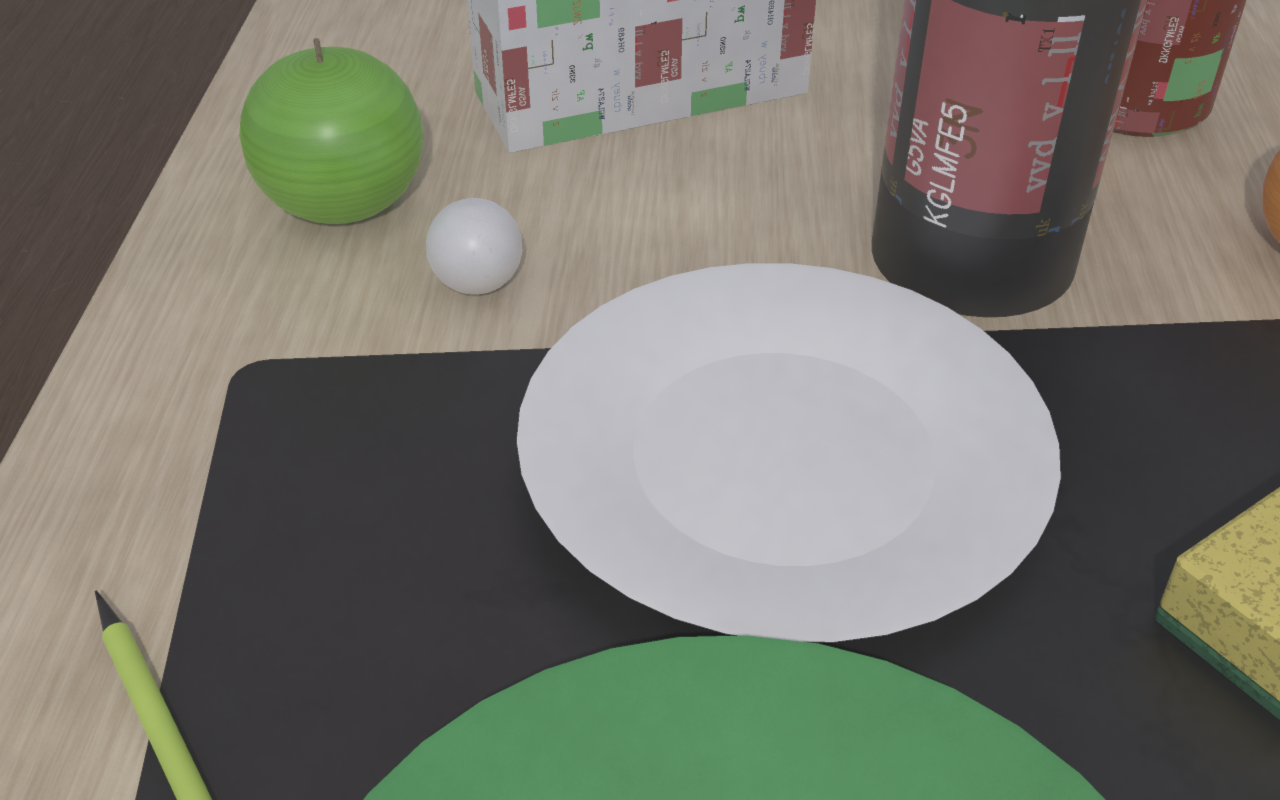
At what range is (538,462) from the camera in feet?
1.644

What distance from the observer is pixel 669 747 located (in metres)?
0.420

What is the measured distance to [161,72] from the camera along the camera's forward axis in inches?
79.31

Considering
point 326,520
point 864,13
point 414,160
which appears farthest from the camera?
point 864,13

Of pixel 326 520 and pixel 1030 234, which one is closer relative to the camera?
pixel 326 520

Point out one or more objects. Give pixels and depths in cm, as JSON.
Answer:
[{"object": "plate", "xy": [788, 452], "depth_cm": 52.1}]

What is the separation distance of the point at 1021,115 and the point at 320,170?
0.922 ft

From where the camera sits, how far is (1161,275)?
608 millimetres

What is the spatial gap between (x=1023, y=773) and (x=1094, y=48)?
10.22 inches

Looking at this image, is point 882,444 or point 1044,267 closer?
point 882,444

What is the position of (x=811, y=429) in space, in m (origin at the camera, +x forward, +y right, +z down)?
(0.530, 0.064, 0.011)

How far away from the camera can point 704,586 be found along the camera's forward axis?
0.464 m

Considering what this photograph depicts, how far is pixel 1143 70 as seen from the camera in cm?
65.9

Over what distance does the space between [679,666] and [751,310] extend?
0.611ft

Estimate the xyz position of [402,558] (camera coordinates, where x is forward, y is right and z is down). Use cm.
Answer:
(48.9, -8.2, 5.5)

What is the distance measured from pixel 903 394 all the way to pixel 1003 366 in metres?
0.039

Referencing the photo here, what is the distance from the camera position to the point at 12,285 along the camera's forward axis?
5.437 ft

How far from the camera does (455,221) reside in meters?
0.573
